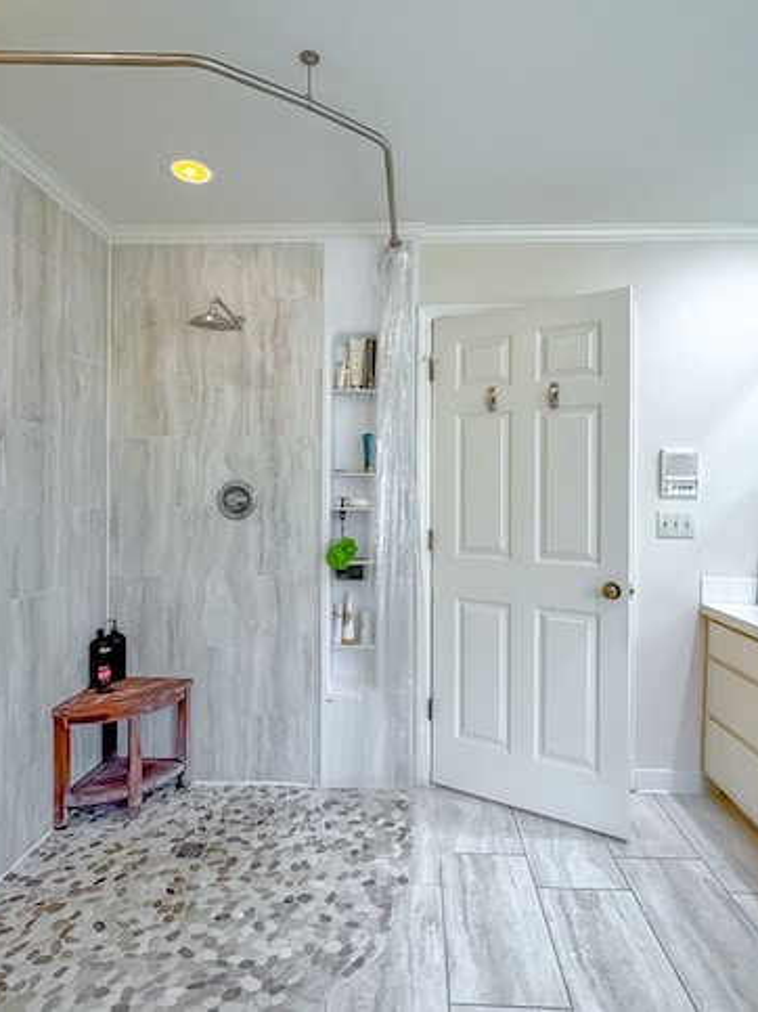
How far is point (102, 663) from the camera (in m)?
2.297
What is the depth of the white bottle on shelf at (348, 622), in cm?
247.3
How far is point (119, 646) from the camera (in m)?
2.375
